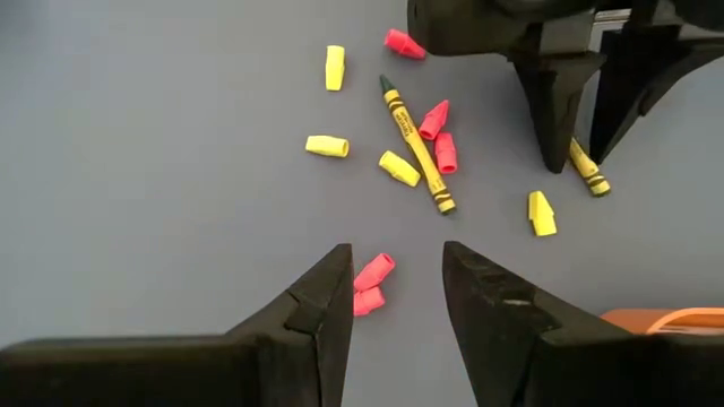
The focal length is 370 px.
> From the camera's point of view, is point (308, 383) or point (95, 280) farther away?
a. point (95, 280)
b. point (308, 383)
a
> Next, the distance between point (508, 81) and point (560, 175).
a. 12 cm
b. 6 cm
b
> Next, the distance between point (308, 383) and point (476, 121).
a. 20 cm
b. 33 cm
a
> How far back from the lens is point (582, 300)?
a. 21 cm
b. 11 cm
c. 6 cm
a
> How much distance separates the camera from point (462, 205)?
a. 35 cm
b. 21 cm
b
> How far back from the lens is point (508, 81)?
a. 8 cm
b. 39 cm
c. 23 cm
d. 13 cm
c
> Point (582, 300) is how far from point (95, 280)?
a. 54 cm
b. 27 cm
b
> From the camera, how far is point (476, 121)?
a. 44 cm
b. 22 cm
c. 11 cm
b
